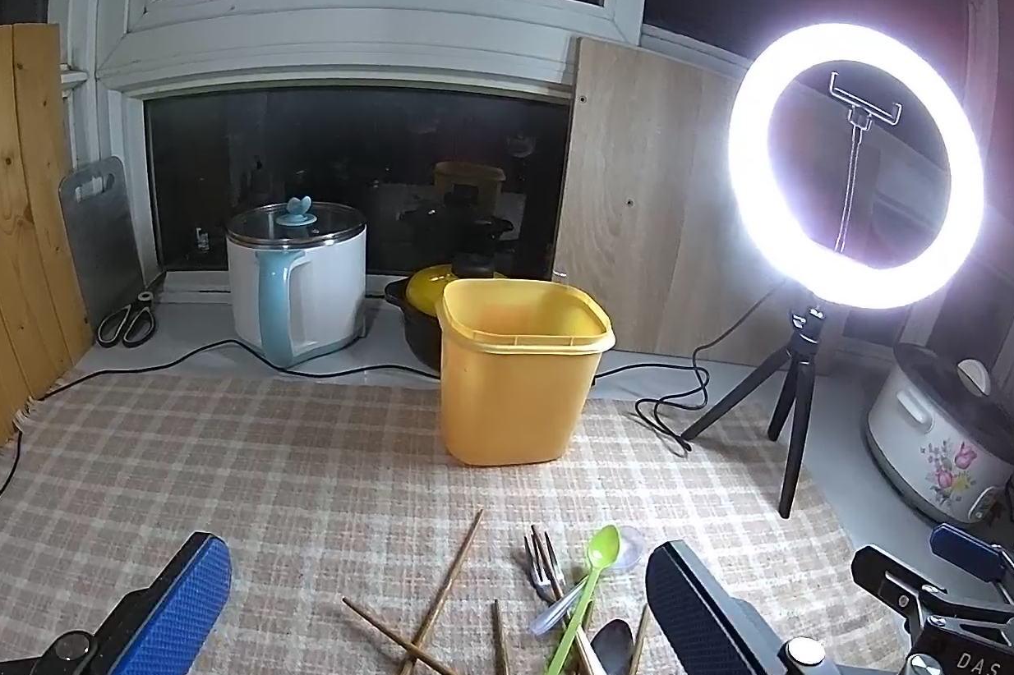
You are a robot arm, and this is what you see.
After rotating the photo 90 degrees counterclockwise, is the scissors higher or lower than the long lime-green plastic spoon at <604, 548>? Format: JSON
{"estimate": "lower"}
Adding atmospheric haze in post, where far objects fade toward gray, which of the scissors or the long lime-green plastic spoon at <604, 548> would keep more of its original color? Format: JSON
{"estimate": "the long lime-green plastic spoon"}
Should the camera pan left to bring the scissors to the centre of the shot? Format: JSON
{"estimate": "yes"}
Under the rule 'ignore the long lime-green plastic spoon at <604, 548> unless it is the farther of it and the scissors from the lens', is the long lime-green plastic spoon at <604, 548> ignored? Format: JSON
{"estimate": "yes"}
